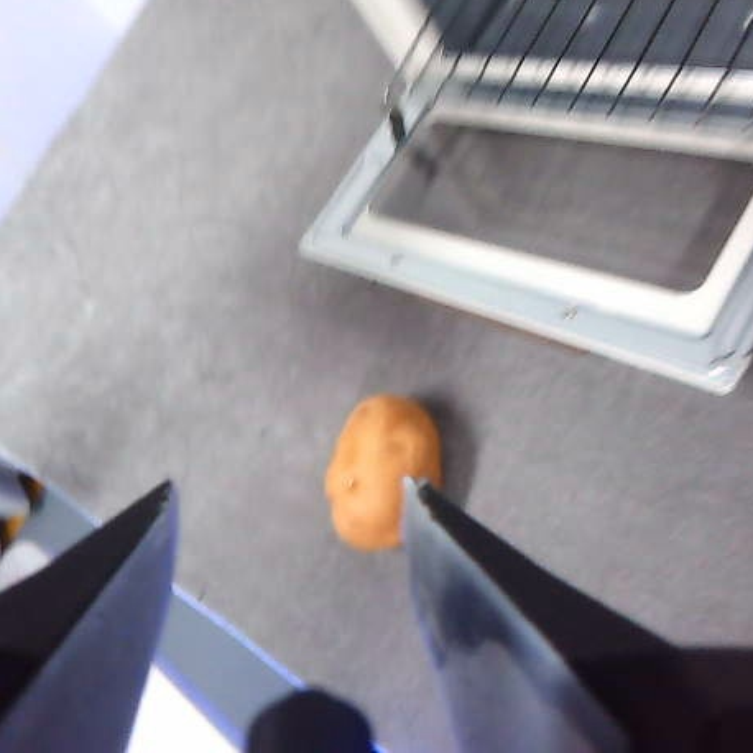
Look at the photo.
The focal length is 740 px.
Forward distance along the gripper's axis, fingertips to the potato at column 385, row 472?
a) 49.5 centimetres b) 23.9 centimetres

b

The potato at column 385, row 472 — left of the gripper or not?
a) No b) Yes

a

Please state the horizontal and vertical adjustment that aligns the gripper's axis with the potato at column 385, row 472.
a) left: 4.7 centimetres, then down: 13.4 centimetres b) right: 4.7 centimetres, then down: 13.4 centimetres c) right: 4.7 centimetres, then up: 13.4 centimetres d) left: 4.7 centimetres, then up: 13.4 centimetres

b

